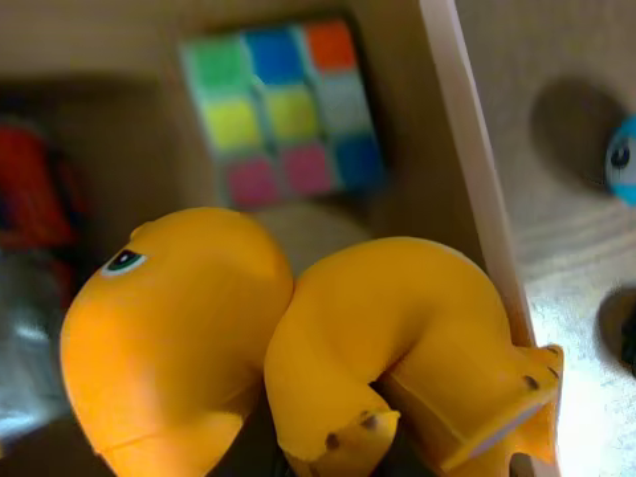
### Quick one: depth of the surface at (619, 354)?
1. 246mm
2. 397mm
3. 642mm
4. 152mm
1

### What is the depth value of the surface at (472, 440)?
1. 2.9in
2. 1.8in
1

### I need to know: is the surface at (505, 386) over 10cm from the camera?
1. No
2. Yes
1

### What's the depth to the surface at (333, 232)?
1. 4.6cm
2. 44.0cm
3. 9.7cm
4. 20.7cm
4

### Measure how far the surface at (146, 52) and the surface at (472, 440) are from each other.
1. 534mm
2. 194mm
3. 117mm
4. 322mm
2

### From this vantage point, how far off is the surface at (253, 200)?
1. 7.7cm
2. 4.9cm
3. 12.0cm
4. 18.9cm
4

